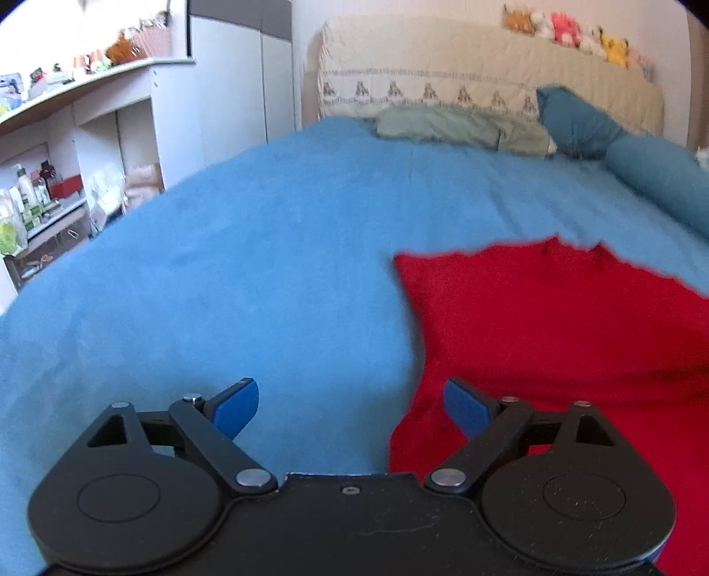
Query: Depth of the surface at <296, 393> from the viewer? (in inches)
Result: 6.7 in
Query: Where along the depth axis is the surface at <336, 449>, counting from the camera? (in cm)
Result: 14.3 cm
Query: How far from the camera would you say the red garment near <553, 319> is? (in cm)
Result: 21.1 cm
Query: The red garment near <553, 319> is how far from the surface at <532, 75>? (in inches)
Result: 56.2 in
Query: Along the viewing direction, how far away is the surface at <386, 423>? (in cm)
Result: 15.5 cm
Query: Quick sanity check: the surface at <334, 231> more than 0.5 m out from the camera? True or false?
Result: False
